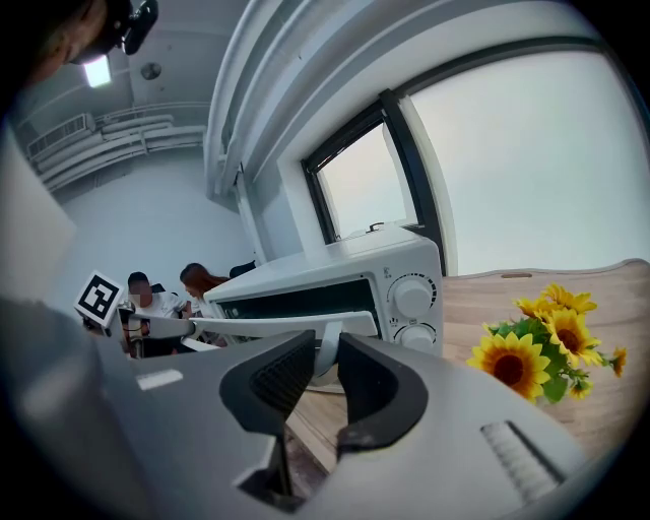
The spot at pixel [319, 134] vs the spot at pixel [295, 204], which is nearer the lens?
The spot at pixel [319, 134].
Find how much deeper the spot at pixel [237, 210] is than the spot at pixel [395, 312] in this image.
1.691 m.
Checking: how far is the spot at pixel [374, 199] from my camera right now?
1.046 m.
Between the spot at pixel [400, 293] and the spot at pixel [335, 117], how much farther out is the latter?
0.660 m.
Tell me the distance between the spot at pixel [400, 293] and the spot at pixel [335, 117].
1.163 m.
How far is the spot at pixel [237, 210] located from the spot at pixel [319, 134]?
1.491 m.
